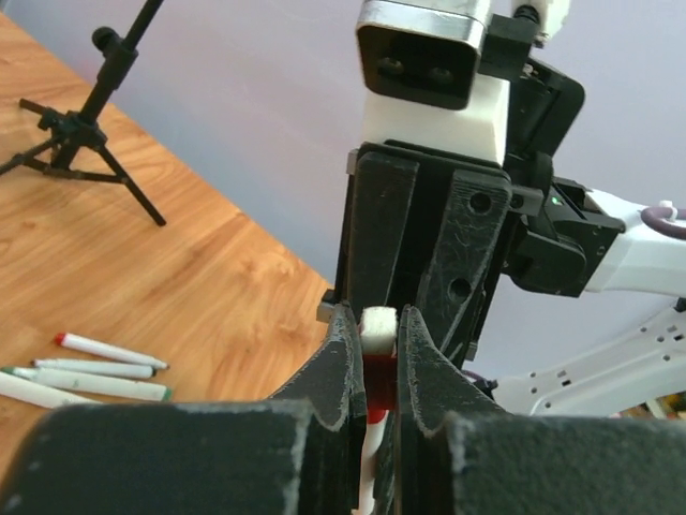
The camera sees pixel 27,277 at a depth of 38.3 cm.
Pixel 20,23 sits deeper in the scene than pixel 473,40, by 51.8 cm.
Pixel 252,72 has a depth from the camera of 63.6 cm.
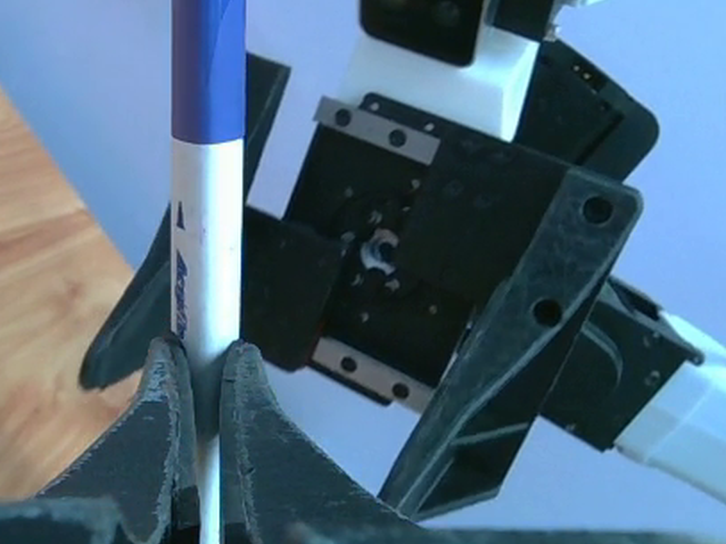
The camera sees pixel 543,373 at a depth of 23.1 cm.
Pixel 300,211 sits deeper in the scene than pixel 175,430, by 17.8 cm.
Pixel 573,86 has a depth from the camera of 30.7 cm.
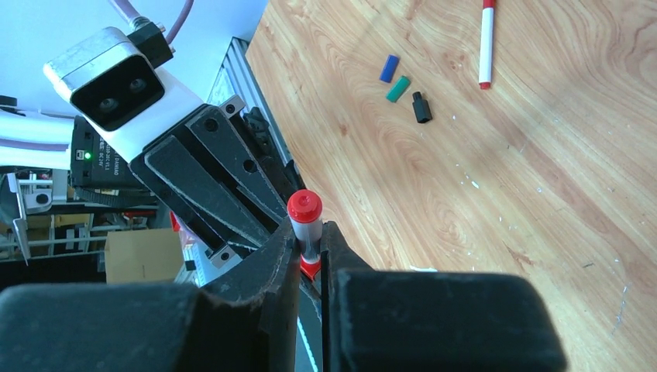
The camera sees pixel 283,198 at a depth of 20.4 cm.
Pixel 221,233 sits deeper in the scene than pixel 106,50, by 5.6 cm.
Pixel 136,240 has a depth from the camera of 337.1 cm.
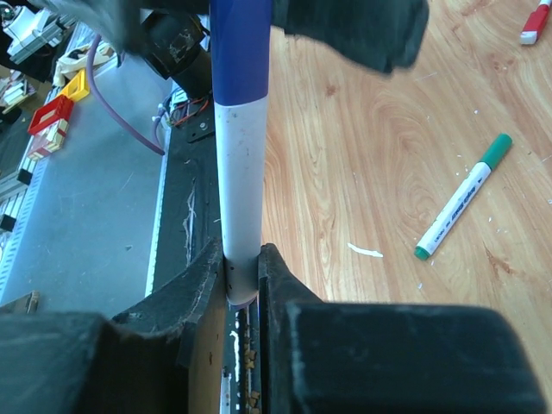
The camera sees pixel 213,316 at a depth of 9.2 cm.
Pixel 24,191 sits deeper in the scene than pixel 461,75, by 36.5 cm.
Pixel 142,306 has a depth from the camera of 8.1 cm.
